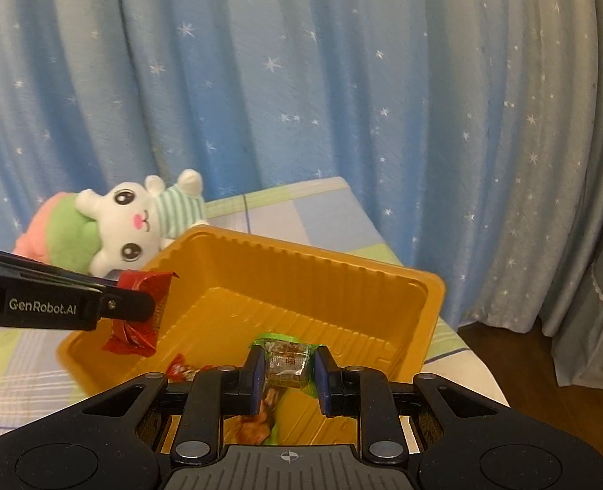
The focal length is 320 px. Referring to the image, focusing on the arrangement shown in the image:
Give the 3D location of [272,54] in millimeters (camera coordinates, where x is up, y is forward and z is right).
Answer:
(334, 506, -46)

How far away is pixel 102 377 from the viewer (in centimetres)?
24.4

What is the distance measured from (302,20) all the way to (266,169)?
0.291 m

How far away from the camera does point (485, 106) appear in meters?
0.555

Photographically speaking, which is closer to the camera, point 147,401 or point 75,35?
point 147,401

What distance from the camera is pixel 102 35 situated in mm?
396

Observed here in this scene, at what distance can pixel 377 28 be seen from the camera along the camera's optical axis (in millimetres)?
547

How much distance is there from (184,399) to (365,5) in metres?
0.699

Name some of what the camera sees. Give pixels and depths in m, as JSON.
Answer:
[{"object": "wooden floor", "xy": [523, 367], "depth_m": 0.974}, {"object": "green-edged snack packet", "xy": [287, 362], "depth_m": 0.129}, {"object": "small red sweet", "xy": [182, 372], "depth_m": 0.254}]

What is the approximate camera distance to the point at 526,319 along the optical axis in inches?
40.60

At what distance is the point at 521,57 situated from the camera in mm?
577

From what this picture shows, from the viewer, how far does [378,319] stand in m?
0.274

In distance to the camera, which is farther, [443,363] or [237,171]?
[237,171]

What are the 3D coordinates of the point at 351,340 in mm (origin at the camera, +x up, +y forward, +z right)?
(-85, 285, 45)

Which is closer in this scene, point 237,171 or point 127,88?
point 127,88

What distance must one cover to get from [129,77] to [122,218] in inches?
11.36

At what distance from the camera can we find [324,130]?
1.907ft

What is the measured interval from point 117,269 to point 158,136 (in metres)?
0.270
